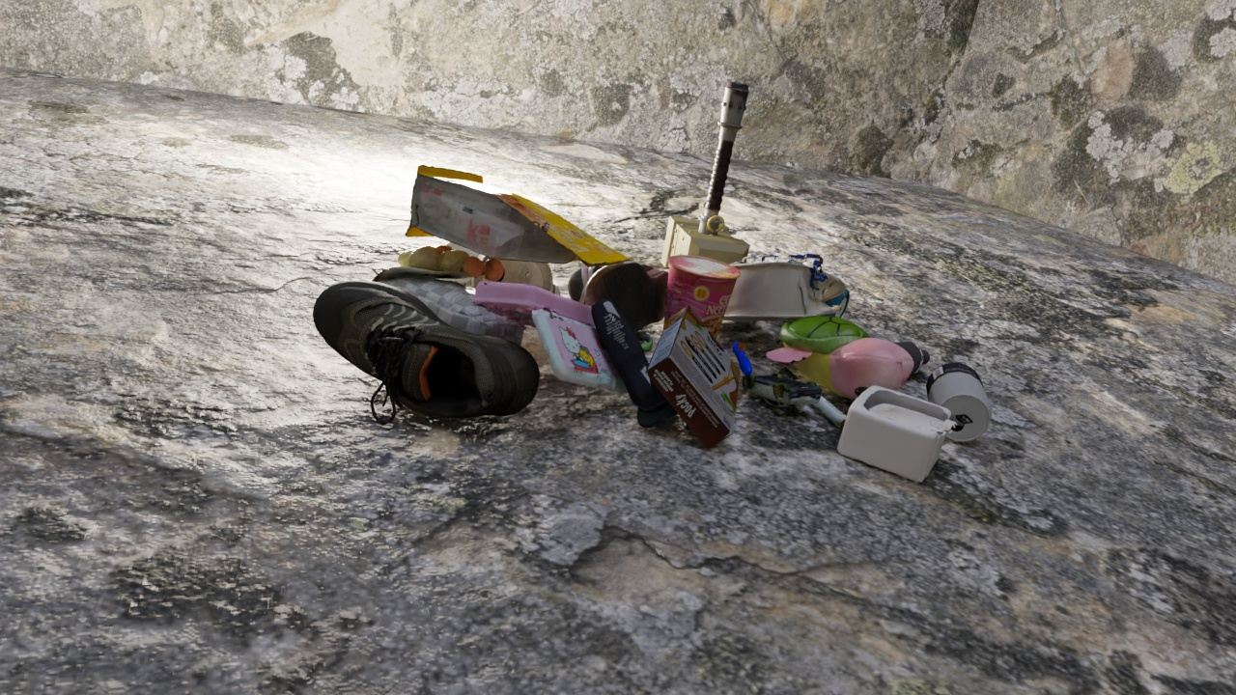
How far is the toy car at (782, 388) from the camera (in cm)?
102.3
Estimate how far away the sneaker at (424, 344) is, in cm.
83.0
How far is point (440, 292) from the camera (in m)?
0.932
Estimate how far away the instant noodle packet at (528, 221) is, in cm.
100.2
